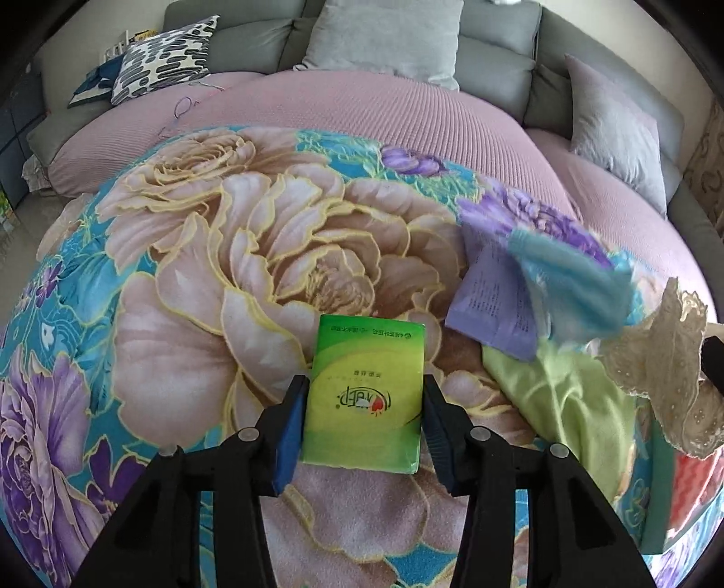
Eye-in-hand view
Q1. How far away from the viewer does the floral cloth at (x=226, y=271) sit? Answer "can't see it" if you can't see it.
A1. Approx. 152 millimetres.

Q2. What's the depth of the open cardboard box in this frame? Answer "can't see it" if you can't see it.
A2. can't see it

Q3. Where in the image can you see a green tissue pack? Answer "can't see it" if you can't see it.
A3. (x=364, y=388)

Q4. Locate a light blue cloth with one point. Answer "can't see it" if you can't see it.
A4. (x=570, y=281)

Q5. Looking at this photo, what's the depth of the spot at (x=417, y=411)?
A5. Approx. 101 millimetres.

